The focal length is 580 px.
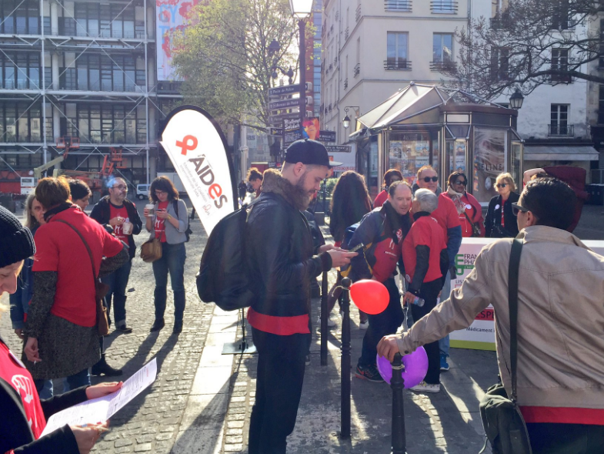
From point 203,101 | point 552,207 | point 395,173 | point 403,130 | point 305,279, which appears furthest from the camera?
point 203,101

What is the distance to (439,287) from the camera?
5051 mm

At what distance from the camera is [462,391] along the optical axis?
4.95 m

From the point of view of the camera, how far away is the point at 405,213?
16.6ft

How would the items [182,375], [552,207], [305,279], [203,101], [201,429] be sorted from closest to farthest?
[552,207] → [305,279] → [201,429] → [182,375] → [203,101]

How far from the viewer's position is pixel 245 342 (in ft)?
20.5

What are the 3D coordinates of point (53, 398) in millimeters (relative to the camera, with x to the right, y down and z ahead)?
(-783, 541, 1895)

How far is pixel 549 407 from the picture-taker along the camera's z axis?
7.17ft

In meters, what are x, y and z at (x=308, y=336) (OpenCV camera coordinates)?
(0.04, 0.59, 3.14)

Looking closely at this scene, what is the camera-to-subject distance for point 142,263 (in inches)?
509

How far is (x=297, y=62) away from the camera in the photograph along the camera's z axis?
1172 inches

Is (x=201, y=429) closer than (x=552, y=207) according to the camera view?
No

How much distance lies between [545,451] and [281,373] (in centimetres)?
133

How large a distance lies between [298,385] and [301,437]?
1256 millimetres

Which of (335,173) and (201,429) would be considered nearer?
(201,429)

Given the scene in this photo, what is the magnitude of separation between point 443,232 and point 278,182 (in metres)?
2.41

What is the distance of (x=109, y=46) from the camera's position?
44.7m

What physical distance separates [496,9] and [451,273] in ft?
103

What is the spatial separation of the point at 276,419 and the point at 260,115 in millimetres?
28608

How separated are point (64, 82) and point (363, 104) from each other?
81.6 ft

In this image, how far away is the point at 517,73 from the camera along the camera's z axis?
15616mm

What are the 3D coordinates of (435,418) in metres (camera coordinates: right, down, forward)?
(1.01, 1.45, 4.39)
